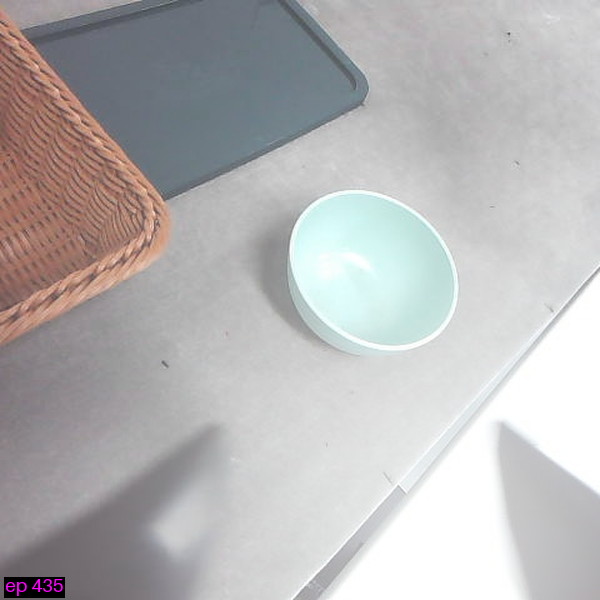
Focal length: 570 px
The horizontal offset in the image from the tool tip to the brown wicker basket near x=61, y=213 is 0.186m to the left.
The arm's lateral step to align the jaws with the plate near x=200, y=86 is 0.127m to the left.
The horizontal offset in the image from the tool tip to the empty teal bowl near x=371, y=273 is 0.008m to the right.
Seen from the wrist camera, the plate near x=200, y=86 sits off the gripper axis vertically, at 0.072m up.
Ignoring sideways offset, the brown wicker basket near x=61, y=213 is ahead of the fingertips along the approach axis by 0.247m.
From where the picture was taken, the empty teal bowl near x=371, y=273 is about 0.435m away.
